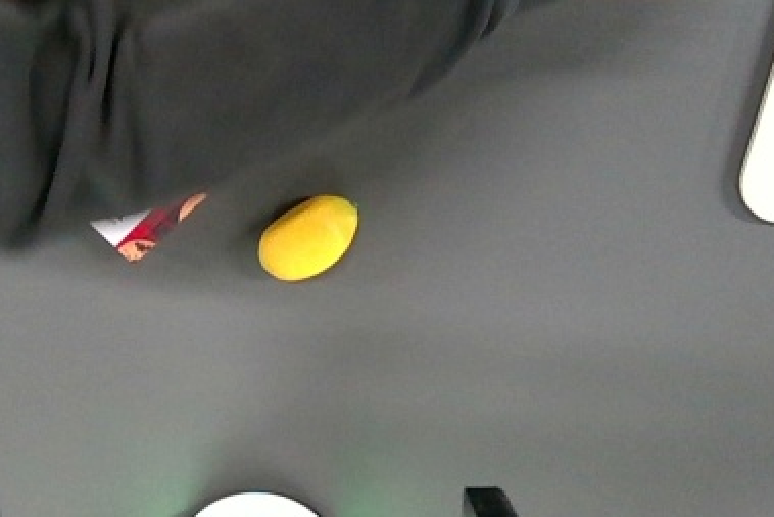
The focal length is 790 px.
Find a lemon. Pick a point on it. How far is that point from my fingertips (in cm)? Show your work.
Where the fingertips would meet: pixel (224, 491), depth ~ 16.3 cm
Lemon: pixel (311, 236), depth ~ 54.7 cm
Ahead = object depth - fingertip depth = 54.7 - 16.3 = 38.4 cm
Right of the fingertips ~ 3.1 cm
Down from the fingertips ~ -5.3 cm
Straight-line distance = sqrt(ahead**2 + right**2 + down**2) = sqrt(38.4**2 + 3.1**2 + (-5.3)**2) = 38.9 cm
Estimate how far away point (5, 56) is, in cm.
27.1
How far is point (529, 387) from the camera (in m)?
0.609
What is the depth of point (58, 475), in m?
0.673
